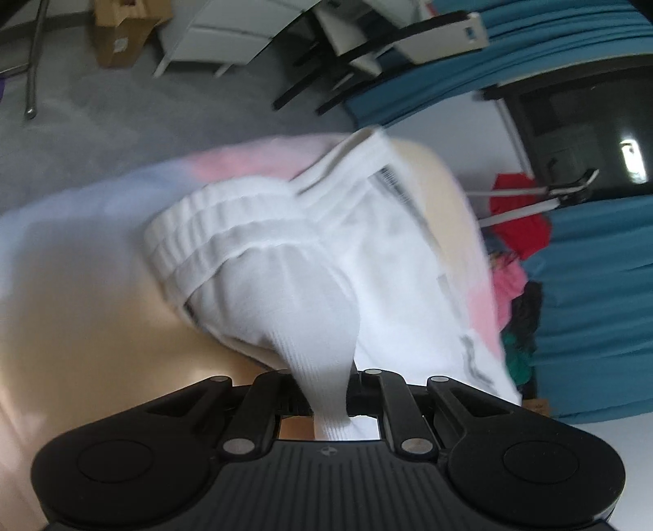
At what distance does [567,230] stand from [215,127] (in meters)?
1.868

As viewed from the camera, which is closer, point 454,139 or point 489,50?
point 489,50

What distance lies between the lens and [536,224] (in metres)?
1.225

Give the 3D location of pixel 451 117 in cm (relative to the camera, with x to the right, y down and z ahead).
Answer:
(75.4, -101.5, 155.1)

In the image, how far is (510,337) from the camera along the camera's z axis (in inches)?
54.42

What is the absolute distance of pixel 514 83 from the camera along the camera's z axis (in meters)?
1.289

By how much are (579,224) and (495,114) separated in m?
0.809

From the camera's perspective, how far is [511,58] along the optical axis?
3.586ft

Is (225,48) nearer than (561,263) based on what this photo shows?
Yes

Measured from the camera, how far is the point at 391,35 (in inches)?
34.56

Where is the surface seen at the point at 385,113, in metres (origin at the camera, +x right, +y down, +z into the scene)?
(0.359, -1.061, 1.671)

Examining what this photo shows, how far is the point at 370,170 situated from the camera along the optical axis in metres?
0.354

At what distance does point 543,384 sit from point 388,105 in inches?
84.35

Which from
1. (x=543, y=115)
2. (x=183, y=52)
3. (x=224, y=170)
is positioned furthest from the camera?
(x=543, y=115)

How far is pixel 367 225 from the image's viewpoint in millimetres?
334

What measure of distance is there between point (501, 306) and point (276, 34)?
5.400 feet

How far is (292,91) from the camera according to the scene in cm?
119.8

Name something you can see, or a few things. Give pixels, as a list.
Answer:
- white ribbed sock (285, 278)
- cardboard box (118, 36)
